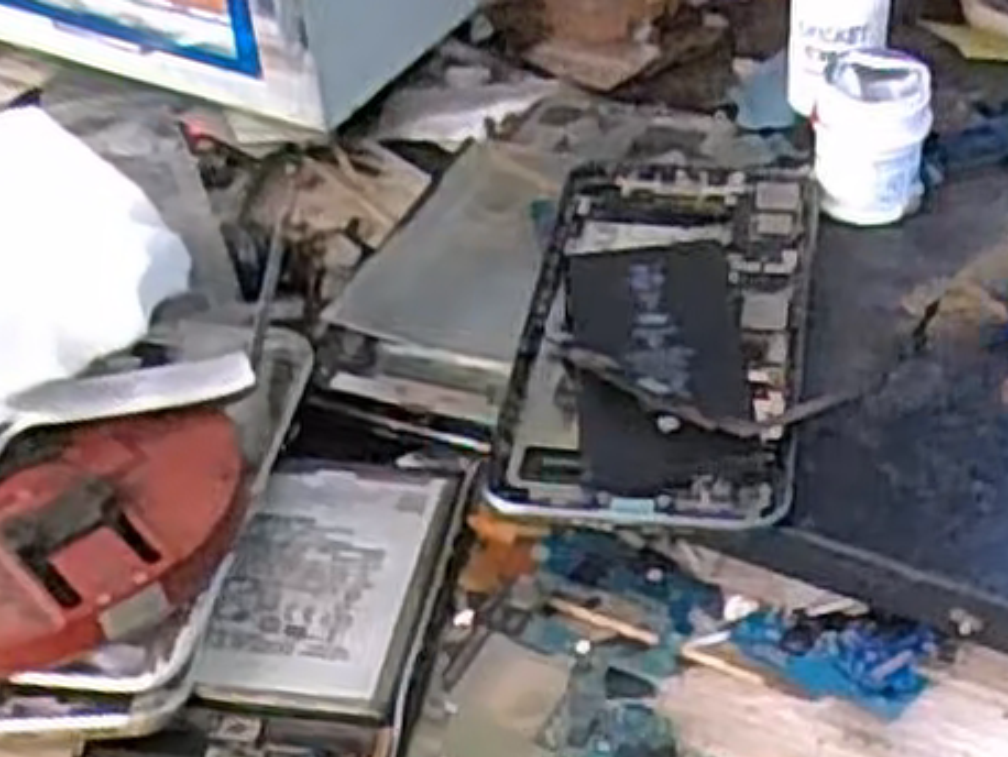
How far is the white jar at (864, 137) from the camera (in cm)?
47.3
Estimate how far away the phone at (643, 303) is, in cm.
43.4
